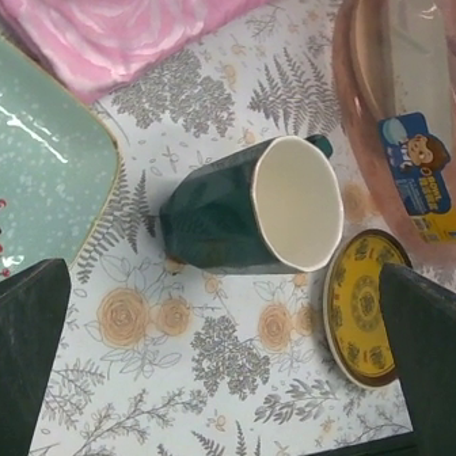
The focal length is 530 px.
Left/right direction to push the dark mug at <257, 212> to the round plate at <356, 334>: right.
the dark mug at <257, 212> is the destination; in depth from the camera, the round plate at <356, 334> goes closer
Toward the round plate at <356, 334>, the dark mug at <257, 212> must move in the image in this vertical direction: down.
